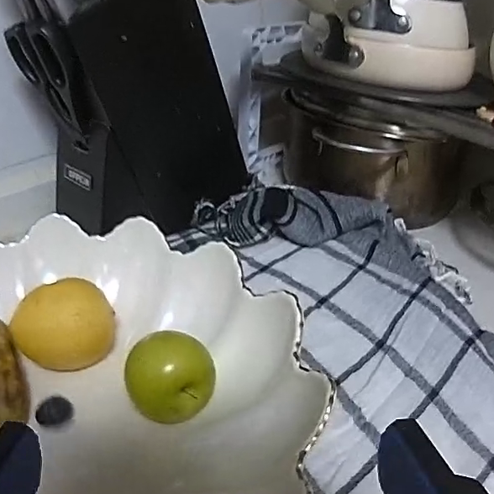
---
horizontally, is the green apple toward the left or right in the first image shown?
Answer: Left.
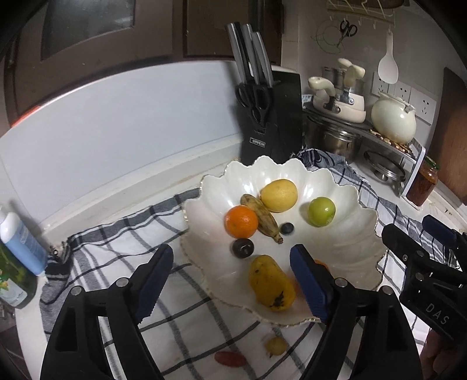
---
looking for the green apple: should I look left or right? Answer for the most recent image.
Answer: Right.
